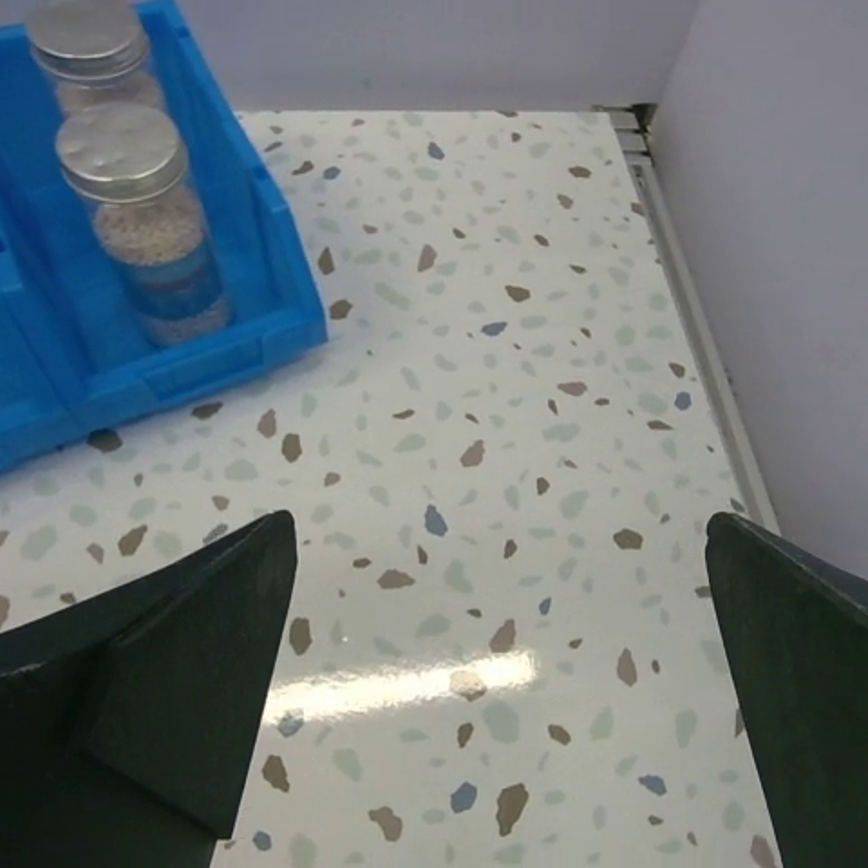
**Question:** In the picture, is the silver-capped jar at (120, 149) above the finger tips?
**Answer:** Yep.

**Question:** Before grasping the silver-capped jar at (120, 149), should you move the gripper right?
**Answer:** nope

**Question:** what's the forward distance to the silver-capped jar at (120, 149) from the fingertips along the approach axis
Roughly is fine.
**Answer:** About 25cm.

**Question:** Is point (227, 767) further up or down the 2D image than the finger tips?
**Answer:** Down.

